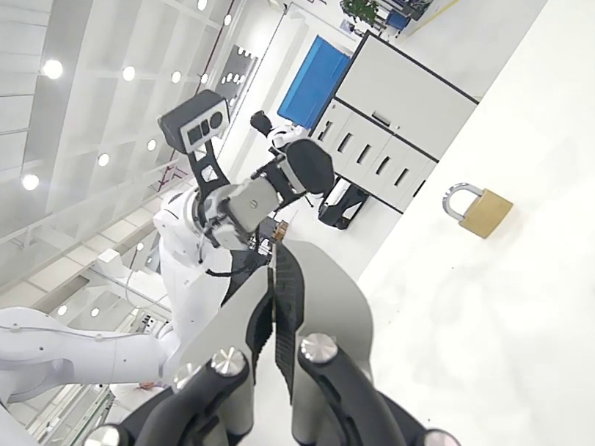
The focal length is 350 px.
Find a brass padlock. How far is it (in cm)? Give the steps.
Location: (483, 216)
Edge pixels: (463, 226), (485, 189)
Span in the image = √((485 - 463)² + (226 - 189)²) = 43 px
Physical span ≈ 4.2 cm
Depth = focal length × physical span / span in the image = 350 × 4.2 / 43 = 34.2 cm
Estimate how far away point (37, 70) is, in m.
3.86
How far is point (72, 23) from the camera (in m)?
3.96
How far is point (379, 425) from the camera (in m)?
0.07
